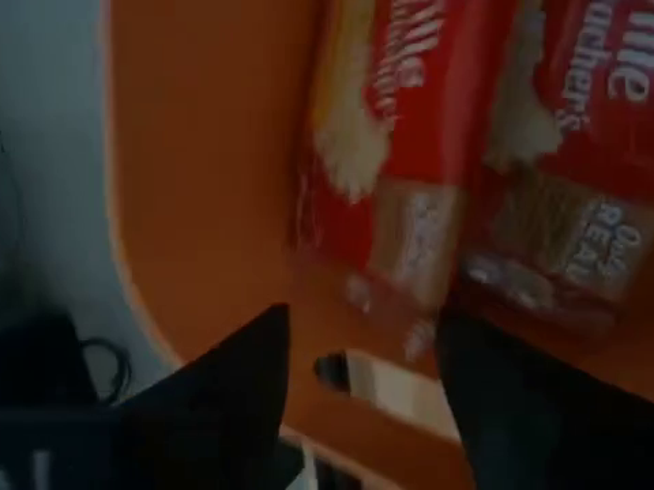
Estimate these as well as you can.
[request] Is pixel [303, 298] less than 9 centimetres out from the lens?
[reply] no
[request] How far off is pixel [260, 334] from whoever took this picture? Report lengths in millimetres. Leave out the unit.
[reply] 84
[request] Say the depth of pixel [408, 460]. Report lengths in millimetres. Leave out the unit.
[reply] 102
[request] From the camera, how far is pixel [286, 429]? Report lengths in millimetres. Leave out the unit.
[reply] 107
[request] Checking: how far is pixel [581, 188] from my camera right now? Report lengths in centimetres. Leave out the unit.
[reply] 11.2
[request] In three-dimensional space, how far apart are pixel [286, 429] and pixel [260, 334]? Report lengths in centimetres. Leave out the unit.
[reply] 3.6
